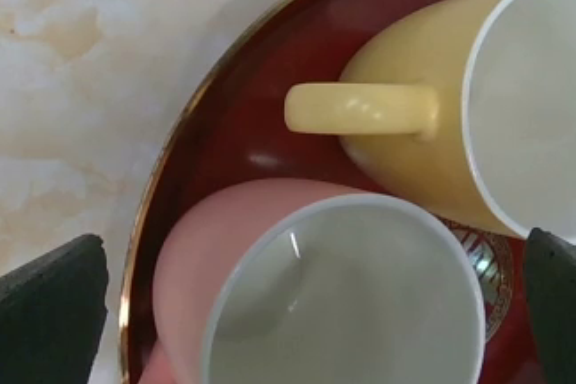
Query: Quick one: is the pale yellow cup @ x=505, y=105 right or left of the gripper in the frame?
Result: Right
Query: Which vertical direction in the frame gets the pale yellow cup @ x=505, y=105 over to the pink cup @ x=320, y=308?
Result: Down
Query: Direction check: does moving the pale yellow cup @ x=505, y=105 to the pink cup @ x=320, y=308 mean going left or right in the image?
Result: Left
